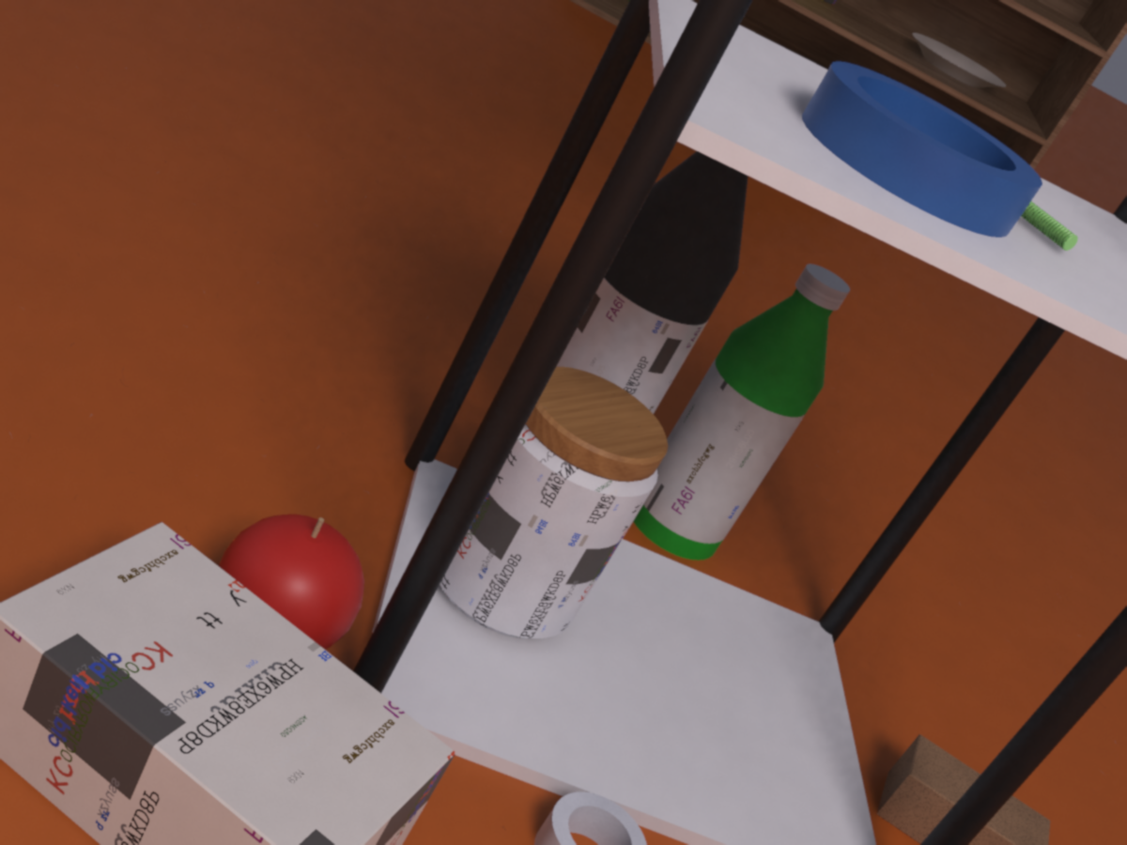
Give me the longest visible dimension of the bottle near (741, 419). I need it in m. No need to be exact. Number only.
0.21
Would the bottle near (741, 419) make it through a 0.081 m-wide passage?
yep
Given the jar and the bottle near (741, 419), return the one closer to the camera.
jar
